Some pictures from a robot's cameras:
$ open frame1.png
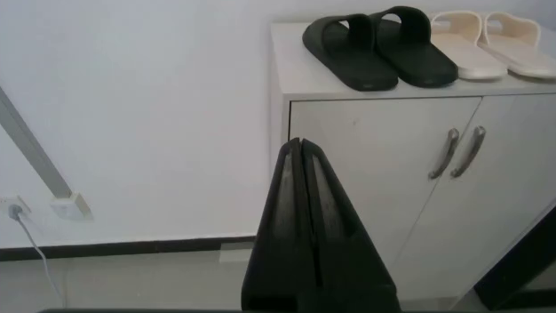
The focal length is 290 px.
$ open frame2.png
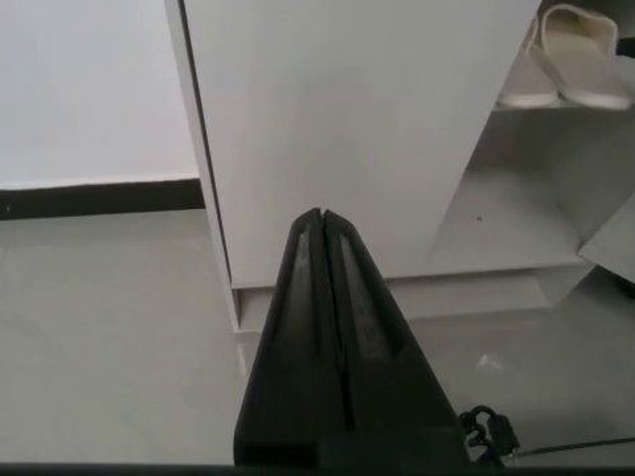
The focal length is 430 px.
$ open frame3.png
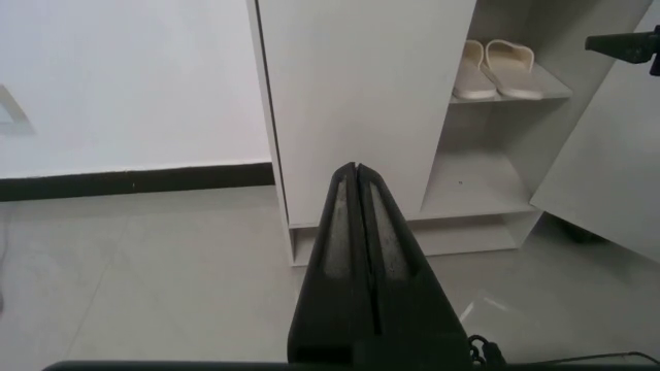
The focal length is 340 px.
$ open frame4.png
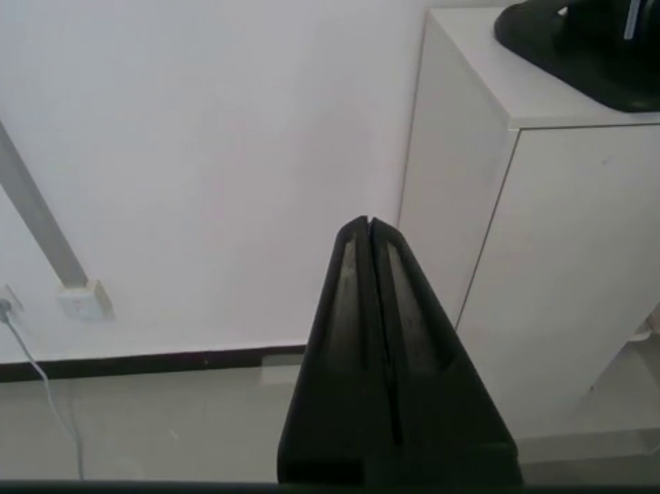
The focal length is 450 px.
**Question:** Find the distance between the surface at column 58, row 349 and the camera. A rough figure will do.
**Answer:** 86 centimeters

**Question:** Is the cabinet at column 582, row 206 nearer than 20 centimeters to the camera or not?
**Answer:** no

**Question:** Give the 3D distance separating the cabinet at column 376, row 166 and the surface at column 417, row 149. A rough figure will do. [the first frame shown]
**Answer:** 6 centimeters

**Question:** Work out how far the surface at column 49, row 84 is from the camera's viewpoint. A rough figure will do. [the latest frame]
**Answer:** 53 centimeters

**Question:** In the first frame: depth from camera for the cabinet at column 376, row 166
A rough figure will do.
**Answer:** 40 centimeters

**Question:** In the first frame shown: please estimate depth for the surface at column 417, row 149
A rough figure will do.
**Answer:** 39 centimeters

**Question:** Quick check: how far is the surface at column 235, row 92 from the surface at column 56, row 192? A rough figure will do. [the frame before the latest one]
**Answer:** 50 centimeters

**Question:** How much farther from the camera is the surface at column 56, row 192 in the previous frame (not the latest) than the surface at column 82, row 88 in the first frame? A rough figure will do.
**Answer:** 21 centimeters

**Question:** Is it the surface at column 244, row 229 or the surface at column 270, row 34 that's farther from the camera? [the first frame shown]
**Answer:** the surface at column 244, row 229

